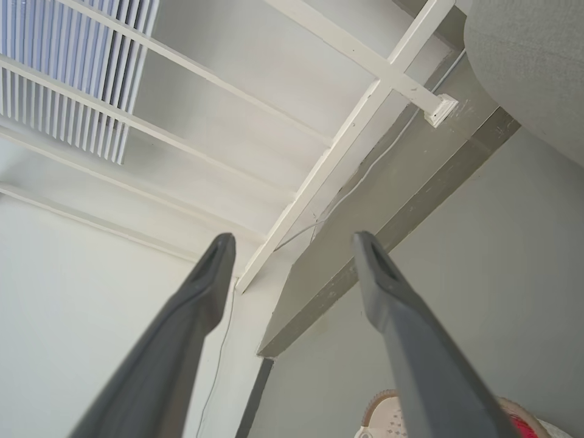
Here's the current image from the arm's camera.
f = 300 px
Q: Is point 464,320 nearer the camera than the basket near 387,416 is? Write 1 for yes and 0 for no.
A: 0
Q: Is point 79,205 nearer the camera than point 230,348 is? Write 1 for yes and 0 for no.
A: 1
Q: Is point 286,260 nearer the camera than point 241,45 is? Write 1 for yes and 0 for no.
A: 0
Q: Could you tell me how far apart point 79,205 and the basket near 387,416 really are in cm? Leave out the unit.
A: 100.0
Q: Estimate the camera's range to point 28,348. [cm] Leave out the unit.
A: 84.8
